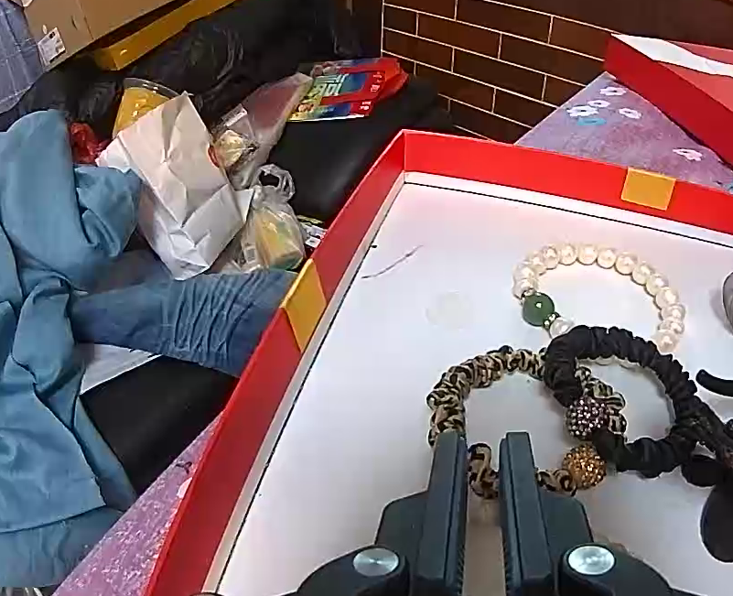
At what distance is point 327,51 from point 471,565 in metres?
1.06

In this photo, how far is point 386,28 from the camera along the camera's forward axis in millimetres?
1056

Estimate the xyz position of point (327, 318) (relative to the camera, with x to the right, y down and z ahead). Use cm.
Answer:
(-1.4, 0.7, 20.2)

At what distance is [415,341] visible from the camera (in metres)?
0.20

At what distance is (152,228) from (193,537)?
0.62 metres

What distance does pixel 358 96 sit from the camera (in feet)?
3.02

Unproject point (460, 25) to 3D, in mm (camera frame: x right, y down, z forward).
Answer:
(151, -492, 921)

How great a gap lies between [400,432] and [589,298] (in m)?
0.10

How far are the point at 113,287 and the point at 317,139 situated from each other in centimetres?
41.3

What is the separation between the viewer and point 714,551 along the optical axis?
127 mm

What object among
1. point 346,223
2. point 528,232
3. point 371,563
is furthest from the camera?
point 528,232

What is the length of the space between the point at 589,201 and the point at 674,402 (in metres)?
0.13

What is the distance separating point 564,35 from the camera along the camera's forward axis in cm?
78.9

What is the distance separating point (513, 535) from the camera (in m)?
0.08

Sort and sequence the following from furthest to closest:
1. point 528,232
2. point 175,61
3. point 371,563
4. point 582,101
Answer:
point 175,61
point 582,101
point 528,232
point 371,563

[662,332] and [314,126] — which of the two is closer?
[662,332]

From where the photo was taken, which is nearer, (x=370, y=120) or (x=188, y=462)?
(x=188, y=462)

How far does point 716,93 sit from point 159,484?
0.42m

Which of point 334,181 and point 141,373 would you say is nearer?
point 141,373

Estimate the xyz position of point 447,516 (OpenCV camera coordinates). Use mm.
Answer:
(13, 37, 89)

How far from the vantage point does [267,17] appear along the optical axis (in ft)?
2.87

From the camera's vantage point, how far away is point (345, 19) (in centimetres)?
106.4

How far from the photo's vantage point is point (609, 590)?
0.07 m
